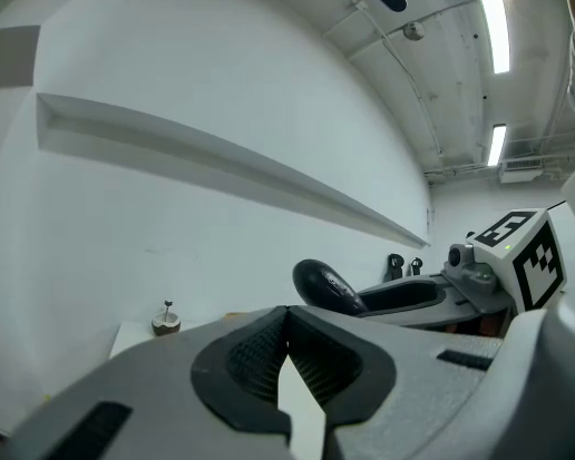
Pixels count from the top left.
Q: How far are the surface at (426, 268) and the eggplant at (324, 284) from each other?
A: Roughly 175.5 in.
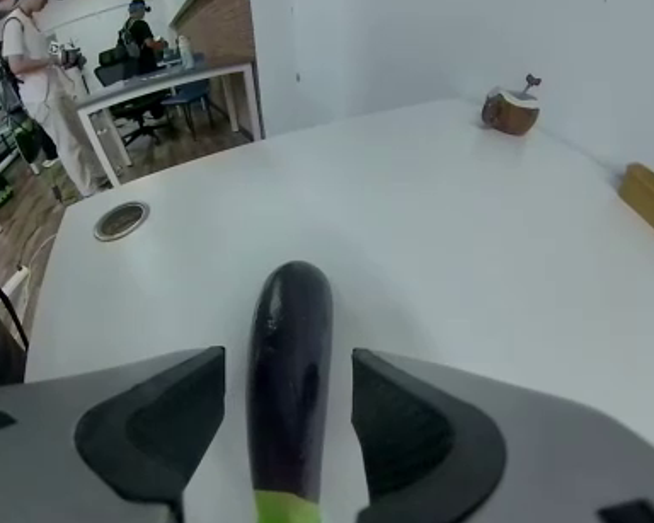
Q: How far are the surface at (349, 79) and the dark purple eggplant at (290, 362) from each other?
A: Roughly 40.5 in.
